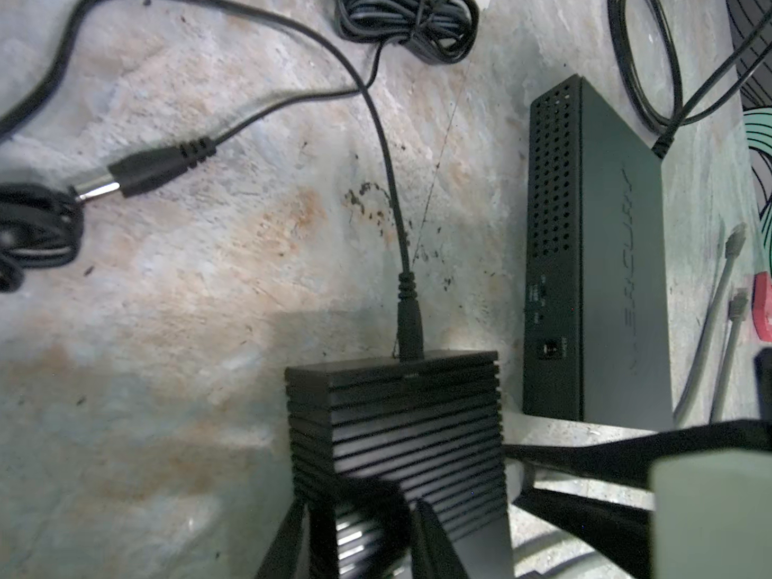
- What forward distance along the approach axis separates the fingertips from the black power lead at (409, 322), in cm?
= 3.9
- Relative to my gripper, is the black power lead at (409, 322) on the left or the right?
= right
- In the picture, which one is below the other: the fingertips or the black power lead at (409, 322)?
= the fingertips
